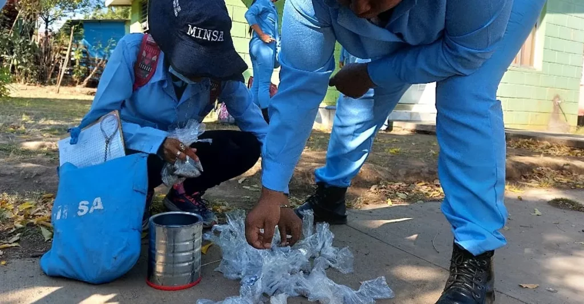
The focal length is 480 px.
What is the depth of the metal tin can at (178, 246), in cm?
176.0
